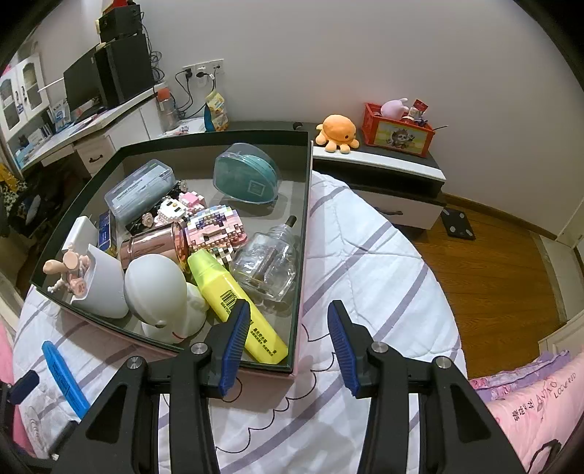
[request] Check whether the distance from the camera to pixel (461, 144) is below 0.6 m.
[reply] No
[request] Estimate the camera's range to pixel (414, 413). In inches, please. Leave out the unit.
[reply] 4.4
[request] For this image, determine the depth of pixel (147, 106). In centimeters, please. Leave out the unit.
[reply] 81.8
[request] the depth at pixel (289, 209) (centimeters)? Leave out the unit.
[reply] 22.9
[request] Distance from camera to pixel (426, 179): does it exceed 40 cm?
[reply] Yes
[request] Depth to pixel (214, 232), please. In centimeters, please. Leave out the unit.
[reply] 17.8
